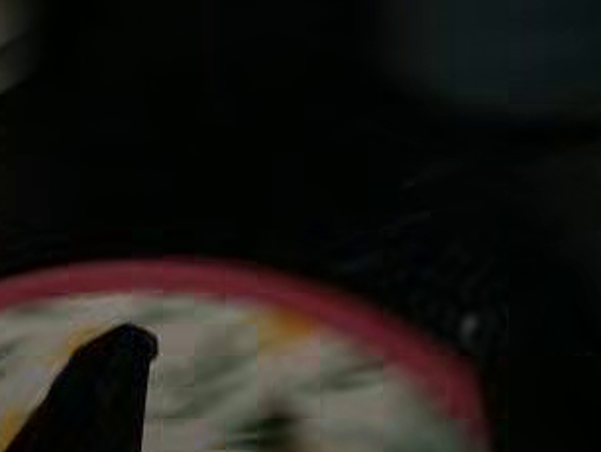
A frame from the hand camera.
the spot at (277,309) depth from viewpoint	21.0 cm.
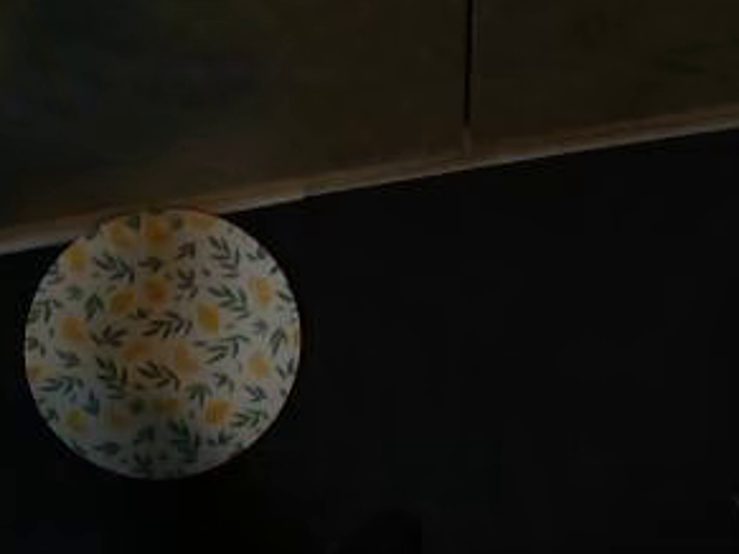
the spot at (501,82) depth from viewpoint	59.2 cm.
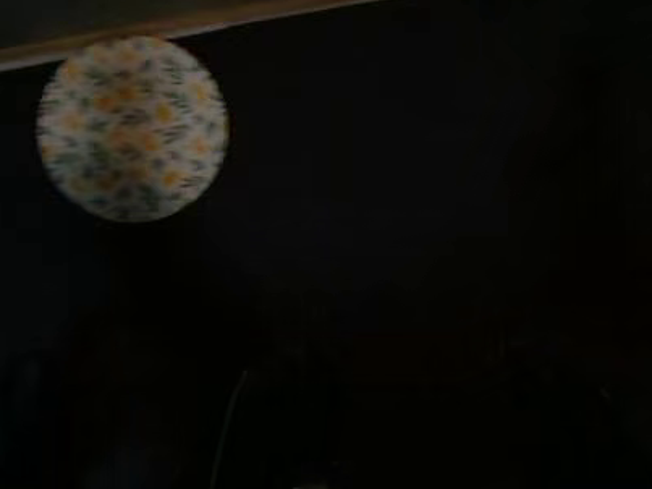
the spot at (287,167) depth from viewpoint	67.9 cm.
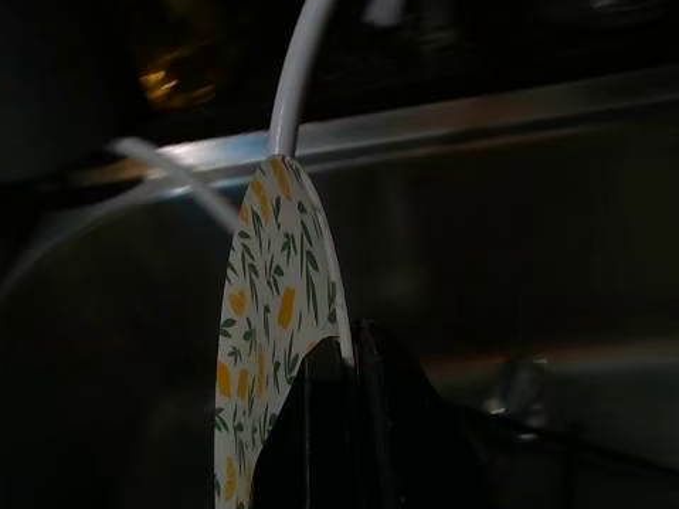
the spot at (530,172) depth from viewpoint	33.0 cm.
